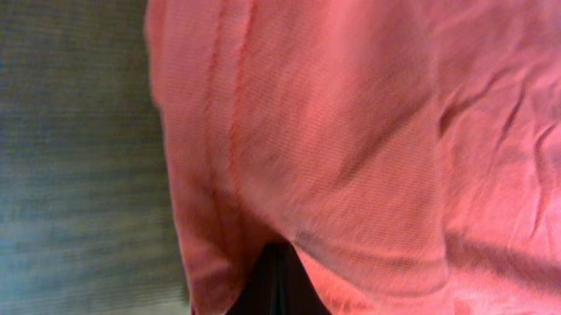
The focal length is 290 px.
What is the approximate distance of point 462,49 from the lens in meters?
0.111

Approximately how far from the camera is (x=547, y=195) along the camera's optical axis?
0.475 ft

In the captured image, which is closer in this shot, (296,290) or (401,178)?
(296,290)

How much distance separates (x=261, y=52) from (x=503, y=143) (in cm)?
11.9

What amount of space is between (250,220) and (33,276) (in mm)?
59

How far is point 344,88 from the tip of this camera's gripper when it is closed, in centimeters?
6.1

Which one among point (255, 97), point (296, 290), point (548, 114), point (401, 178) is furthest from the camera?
point (548, 114)

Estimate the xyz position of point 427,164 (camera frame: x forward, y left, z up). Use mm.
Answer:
(110, -57, -3)

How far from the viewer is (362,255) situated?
0.102m

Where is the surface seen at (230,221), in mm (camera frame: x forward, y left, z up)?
(89, 16, -20)

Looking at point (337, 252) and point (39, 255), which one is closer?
point (39, 255)

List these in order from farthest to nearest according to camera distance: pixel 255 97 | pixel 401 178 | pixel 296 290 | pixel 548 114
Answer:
pixel 548 114, pixel 401 178, pixel 255 97, pixel 296 290

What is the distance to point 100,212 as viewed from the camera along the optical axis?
78 millimetres

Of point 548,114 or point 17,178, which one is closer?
point 17,178

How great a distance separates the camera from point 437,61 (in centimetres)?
10.8

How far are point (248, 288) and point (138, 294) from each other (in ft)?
0.137

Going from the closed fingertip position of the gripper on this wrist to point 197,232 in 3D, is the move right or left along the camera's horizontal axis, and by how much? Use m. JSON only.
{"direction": "left", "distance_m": 0.024}

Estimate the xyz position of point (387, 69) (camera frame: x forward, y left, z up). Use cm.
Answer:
(10.0, -3.8, 3.1)

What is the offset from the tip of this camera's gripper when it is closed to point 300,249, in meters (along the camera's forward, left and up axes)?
(0.002, -0.008, 0.003)

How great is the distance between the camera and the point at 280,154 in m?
0.089

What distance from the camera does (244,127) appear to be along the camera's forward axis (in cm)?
8.5

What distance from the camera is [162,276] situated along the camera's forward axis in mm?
86

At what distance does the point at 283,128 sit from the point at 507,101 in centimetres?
10.7

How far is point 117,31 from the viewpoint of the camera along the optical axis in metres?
0.072

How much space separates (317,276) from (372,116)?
0.060 m

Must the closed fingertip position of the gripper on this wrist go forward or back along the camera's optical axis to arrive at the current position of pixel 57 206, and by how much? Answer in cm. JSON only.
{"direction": "back", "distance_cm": 2.1}
